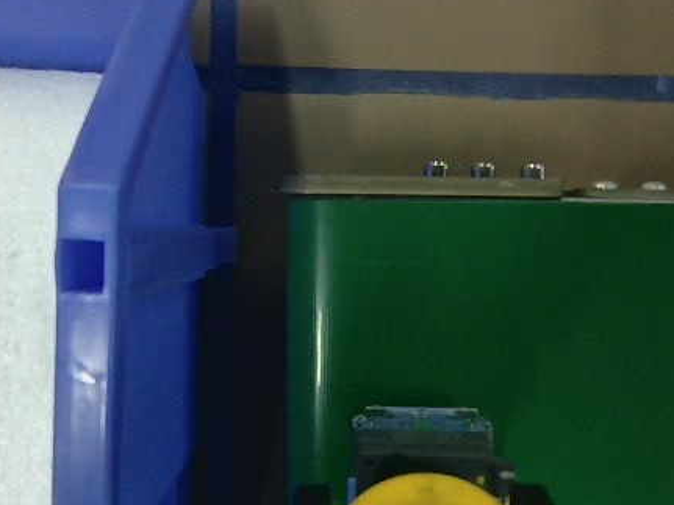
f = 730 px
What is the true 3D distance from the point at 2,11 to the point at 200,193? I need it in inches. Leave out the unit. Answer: 3.3
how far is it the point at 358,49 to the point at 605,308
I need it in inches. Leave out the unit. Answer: 5.3
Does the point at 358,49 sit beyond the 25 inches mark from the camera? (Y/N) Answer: N
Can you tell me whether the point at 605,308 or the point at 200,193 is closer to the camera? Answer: point at 605,308
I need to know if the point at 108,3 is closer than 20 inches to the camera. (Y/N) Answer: Y
